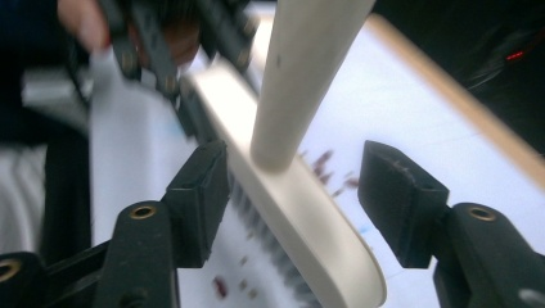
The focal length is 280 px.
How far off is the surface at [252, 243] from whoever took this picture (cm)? It's 23.9 cm away.
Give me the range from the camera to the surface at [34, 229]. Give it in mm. Maybe 239 mm.
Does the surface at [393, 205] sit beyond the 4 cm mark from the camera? yes
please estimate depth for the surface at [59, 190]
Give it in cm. 26.9 cm.
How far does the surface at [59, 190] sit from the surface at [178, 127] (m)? It's about 0.127 m.
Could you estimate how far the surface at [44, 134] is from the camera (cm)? Roughly 31.8 cm from the viewpoint.
